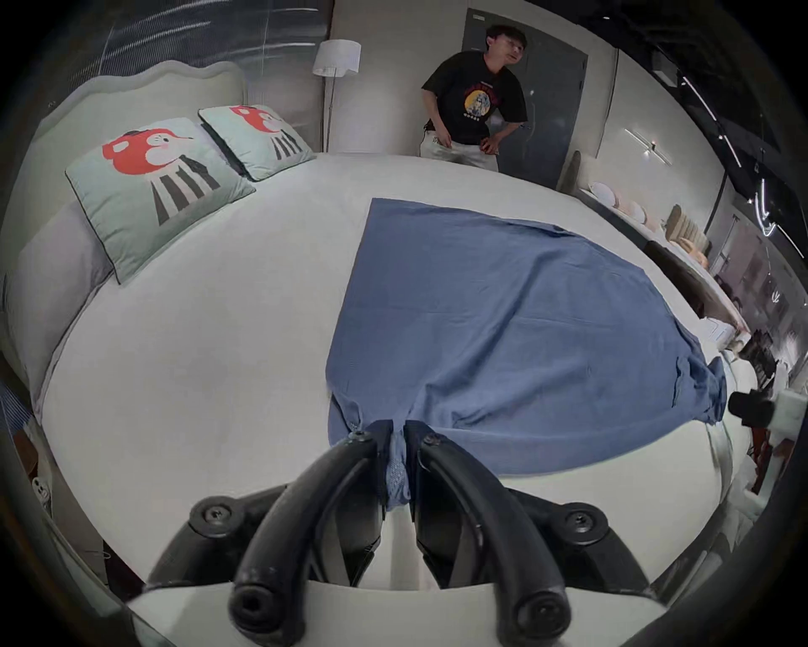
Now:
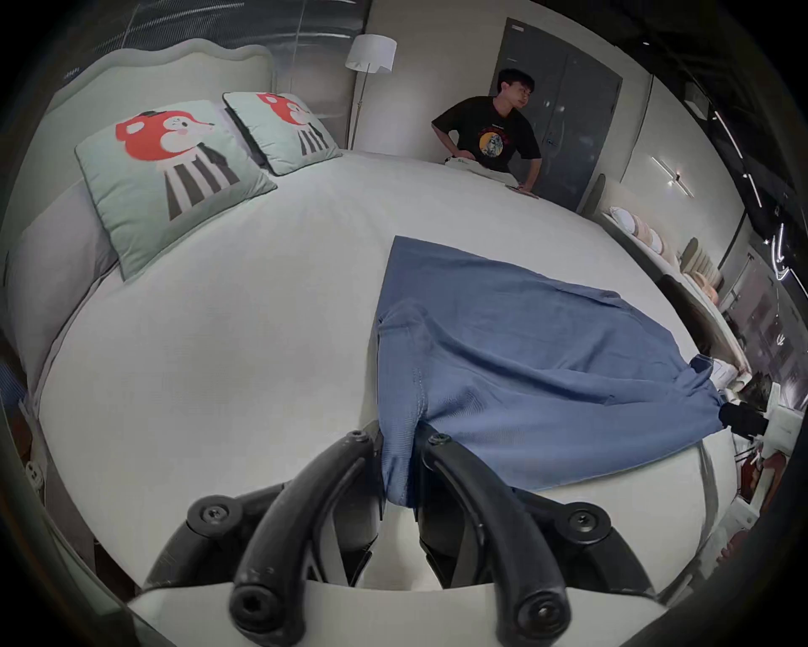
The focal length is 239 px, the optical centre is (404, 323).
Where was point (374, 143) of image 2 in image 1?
[349, 145]
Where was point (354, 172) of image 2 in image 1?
[328, 170]
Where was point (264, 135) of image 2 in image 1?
[240, 144]
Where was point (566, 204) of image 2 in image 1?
[545, 183]
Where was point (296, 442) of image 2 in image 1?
[274, 386]
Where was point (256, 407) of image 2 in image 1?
[240, 362]
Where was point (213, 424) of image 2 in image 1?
[202, 381]
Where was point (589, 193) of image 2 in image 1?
[566, 171]
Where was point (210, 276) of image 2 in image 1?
[199, 268]
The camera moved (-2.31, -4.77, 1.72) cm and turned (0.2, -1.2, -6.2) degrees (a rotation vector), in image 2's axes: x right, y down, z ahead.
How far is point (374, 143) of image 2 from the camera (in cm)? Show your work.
Same point in image 1: (349, 145)
Lens distortion: too large to triangulate
Estimated depth ≈ 204.5 cm
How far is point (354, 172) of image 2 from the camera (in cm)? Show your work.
Same point in image 1: (328, 170)
Lens distortion: too large to triangulate
Estimated depth ≈ 65.1 cm
